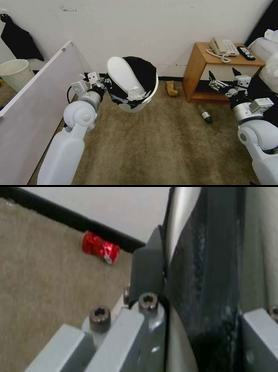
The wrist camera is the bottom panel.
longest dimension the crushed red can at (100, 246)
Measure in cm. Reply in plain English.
Taking its longest dimension, the crushed red can at (100, 246) measures about 13.2 centimetres.
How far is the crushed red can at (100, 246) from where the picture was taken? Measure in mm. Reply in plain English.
The crushed red can at (100, 246) lies at roughly 862 millimetres from the camera.
